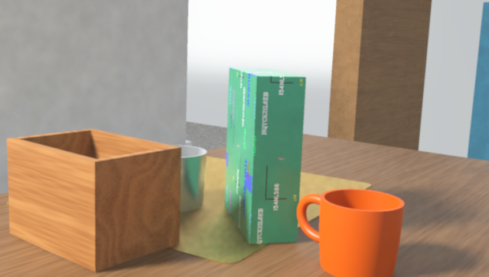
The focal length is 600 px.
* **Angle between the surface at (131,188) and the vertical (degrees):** 0°
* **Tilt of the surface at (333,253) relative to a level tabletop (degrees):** 85°
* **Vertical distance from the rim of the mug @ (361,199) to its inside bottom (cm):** 6.3 cm
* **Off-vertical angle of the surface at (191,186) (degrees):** 3°
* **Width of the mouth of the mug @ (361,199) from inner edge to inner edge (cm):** 7.1 cm
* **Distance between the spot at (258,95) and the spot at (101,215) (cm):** 19.2 cm
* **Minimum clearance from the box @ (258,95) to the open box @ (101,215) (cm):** 7.2 cm
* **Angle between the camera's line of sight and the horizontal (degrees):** 10°
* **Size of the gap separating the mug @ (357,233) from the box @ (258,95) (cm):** 0.5 cm
